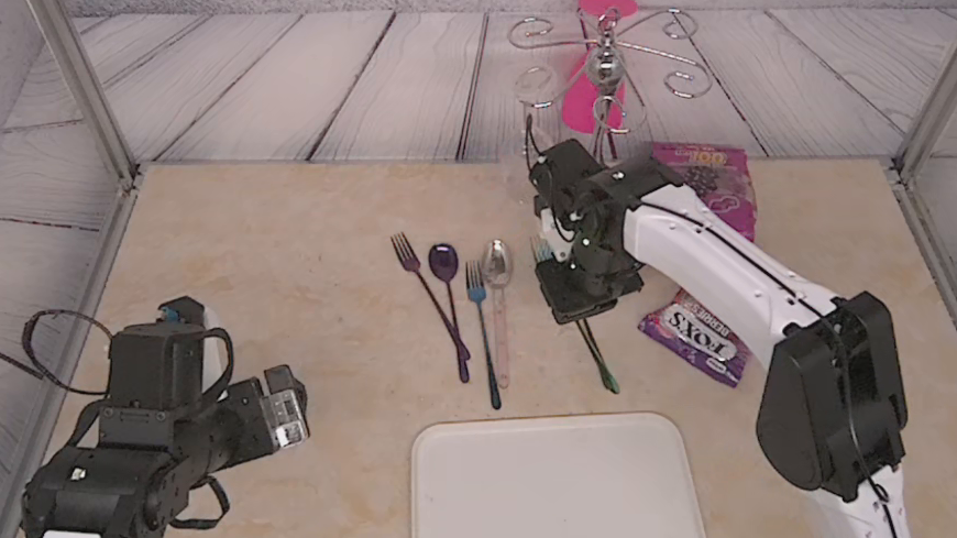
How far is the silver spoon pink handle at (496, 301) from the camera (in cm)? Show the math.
Actual size: about 17.0 cm
Opposite edges: (496, 238), (496, 364)
Size in the image = 364 - 238 = 126 px
Focal length: about 830 px
Depth = focal length * actual size / size in the image = 830 * 17.0 / 126 = 112.0 cm
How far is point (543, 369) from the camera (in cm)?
101.4
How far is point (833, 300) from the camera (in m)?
0.596
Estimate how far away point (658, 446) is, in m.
0.934
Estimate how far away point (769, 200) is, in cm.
119.7
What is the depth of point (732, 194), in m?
1.114
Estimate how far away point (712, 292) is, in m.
0.640
